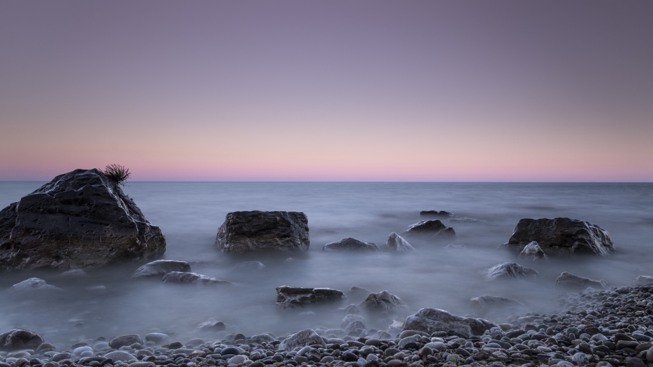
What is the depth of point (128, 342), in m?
3.86
